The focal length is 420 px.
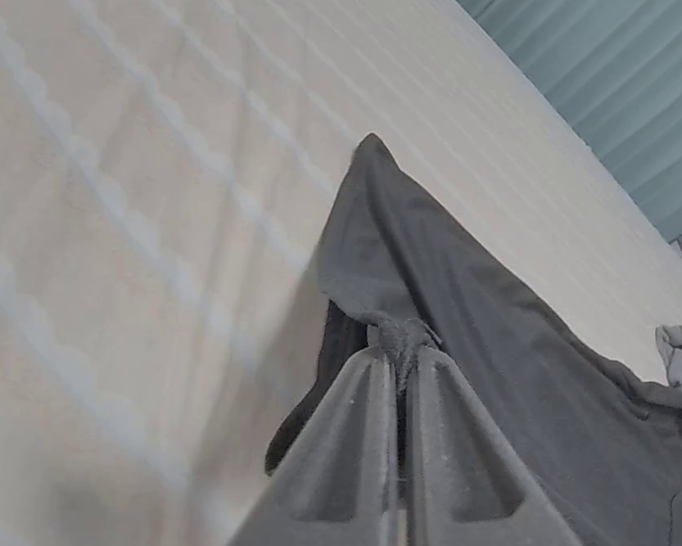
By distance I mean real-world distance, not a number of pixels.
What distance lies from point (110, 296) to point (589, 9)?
1701 millimetres

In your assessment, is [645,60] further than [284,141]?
Yes

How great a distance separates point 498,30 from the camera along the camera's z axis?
137.3 centimetres

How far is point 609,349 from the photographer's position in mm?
528

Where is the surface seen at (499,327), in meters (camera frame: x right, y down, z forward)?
(0.143, 0.055, 0.385)

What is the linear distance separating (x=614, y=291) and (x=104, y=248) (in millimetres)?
730

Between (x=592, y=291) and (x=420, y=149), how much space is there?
1.186ft

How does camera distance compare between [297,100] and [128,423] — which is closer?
[128,423]

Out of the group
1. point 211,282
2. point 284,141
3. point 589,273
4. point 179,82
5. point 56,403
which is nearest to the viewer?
point 56,403

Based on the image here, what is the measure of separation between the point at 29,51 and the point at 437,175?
15.89 inches

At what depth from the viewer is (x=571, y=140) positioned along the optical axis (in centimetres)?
106.5

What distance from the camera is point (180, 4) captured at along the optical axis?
0.326m

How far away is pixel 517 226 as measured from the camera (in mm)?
529

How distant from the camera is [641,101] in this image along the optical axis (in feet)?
4.234

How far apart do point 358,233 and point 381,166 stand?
0.086 metres

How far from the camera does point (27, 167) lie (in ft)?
0.656

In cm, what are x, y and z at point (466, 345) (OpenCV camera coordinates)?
(9.8, 6.1, 33.9)

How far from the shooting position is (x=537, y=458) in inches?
12.40

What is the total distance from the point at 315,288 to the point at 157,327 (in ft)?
0.357

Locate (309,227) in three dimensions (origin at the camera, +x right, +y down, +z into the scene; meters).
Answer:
(-0.023, -0.032, 0.315)

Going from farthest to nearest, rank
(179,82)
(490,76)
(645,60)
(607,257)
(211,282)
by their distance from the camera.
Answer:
(645,60), (490,76), (607,257), (179,82), (211,282)

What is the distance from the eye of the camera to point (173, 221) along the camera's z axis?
0.249 metres

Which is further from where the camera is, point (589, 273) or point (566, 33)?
point (566, 33)
